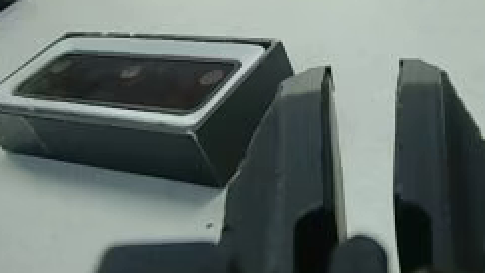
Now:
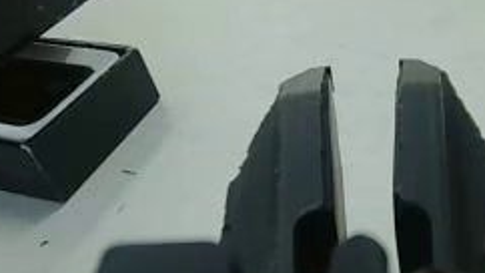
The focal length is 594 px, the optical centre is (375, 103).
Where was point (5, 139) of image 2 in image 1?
[171, 127]
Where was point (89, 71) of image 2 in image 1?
[238, 64]
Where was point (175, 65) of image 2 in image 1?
[310, 58]
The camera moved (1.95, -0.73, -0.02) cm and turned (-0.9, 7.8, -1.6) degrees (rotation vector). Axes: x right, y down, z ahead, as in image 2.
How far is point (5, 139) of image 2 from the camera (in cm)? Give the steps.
Match in image 1: (171, 127)
Lens distortion: small
Corrected for the turn = (171, 127) rotated by (0.9, -7.8, 1.6) degrees = (75, 112)
Parallax in x = 75 - 5 = 70 px
Pixels from centre = 75 - 375 = -300 px
Depth = (focal length * move right - pixels from centre * move ahead) / parallax = (594 * 1.95 - (-300) * (-0.02)) / 70 = (1158.3 - 6) / 70 = 1152.3 / 70 = 16.5 cm
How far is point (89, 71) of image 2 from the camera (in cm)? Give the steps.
Match in image 1: (238, 64)
Lens distortion: small
Corrected for the turn = (238, 64) rotated by (0.9, -7.8, 1.6) degrees = (151, 48)
Parallax in x = 151 - 89 = 62 px
Pixels from centre = 151 - 375 = -224 px
Depth = (focal length * move right - pixels from centre * move ahead) / parallax = (594 * 1.95 - (-224) * (-0.02)) / 62 = (1158.3 - 4.48) / 62 = 1153.82 / 62 = 18.6 cm
